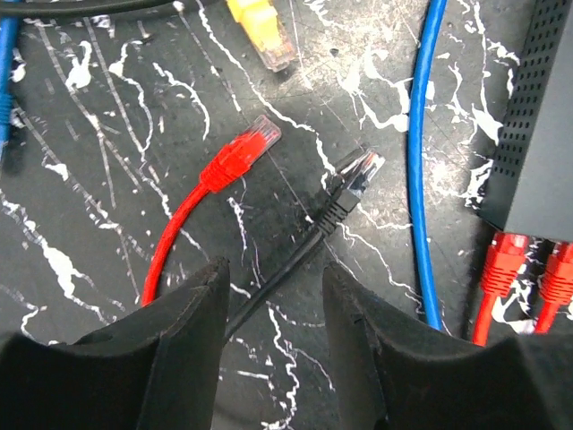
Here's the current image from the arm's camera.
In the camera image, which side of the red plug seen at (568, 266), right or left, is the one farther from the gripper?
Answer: right
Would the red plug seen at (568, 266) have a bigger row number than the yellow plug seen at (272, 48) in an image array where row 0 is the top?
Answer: yes
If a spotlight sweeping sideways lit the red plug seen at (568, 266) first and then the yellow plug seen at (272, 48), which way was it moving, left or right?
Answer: left
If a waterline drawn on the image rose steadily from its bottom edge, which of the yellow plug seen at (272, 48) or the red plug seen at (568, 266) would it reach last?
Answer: the yellow plug
